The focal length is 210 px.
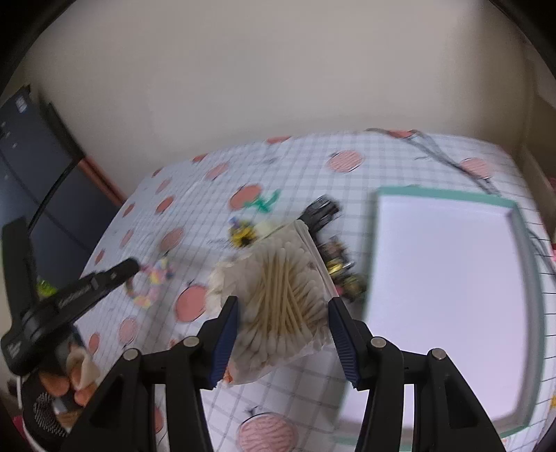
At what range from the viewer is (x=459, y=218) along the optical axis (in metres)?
0.21

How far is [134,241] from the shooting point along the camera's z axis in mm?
489

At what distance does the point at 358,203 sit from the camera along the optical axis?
0.29m

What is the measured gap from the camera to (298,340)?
114mm

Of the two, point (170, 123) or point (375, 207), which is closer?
point (375, 207)

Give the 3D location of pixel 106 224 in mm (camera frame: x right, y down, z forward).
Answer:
(-1350, -159, 1225)

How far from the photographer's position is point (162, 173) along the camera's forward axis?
71.9cm

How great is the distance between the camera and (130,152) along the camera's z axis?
0.83 meters

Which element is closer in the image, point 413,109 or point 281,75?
point 413,109

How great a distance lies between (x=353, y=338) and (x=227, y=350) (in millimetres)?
56

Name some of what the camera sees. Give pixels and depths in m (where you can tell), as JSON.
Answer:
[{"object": "pastel scrunchie", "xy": [153, 282]}, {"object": "tablecloth", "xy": [382, 156], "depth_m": 0.332}]

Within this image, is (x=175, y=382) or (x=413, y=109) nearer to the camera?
(x=175, y=382)

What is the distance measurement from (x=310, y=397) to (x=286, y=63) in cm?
59.2

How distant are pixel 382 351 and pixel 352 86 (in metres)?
0.49

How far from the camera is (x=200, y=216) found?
16.51 inches

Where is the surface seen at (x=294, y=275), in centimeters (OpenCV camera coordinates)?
(0.7, 1.8, 12.5)

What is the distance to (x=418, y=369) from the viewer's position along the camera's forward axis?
0.06m

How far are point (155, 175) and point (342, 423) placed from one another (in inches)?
37.69
